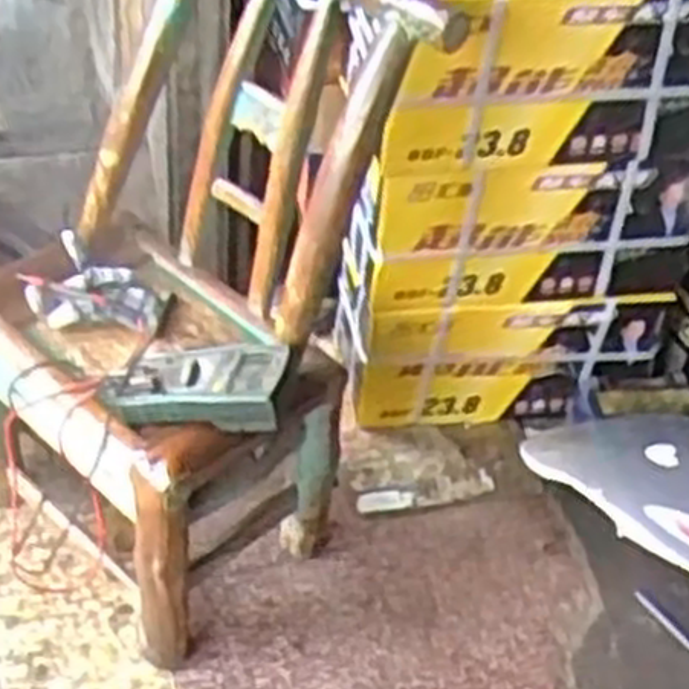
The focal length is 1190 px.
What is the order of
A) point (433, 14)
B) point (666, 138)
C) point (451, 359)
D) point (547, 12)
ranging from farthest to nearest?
point (451, 359) → point (666, 138) → point (547, 12) → point (433, 14)

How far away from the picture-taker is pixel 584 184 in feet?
4.829

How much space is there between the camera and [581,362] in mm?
1665

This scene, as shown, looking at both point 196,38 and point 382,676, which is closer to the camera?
point 382,676

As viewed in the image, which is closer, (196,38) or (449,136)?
(449,136)

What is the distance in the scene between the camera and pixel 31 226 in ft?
6.022

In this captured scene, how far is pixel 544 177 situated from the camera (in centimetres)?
144.6

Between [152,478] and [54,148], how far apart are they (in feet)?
3.607

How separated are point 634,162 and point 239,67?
1.613ft

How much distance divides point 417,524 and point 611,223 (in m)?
0.452

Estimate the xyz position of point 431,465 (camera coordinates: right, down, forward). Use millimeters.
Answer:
(118, 165, 1624)

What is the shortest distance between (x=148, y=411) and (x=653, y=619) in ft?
2.302

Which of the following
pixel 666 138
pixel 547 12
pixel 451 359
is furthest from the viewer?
pixel 451 359

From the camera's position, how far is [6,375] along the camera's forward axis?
132.8 cm

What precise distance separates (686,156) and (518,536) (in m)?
0.515

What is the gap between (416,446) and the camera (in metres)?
1.647

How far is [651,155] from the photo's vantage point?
4.821ft

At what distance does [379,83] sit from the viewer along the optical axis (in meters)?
1.133

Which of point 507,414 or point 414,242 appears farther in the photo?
point 507,414

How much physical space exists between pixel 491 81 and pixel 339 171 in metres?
0.261

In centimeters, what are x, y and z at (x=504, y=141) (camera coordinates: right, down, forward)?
(18.2, -23.0, 138.9)

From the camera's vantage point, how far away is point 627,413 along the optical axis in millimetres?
1615

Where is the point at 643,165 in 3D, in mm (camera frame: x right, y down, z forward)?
(360, -214, 1478)
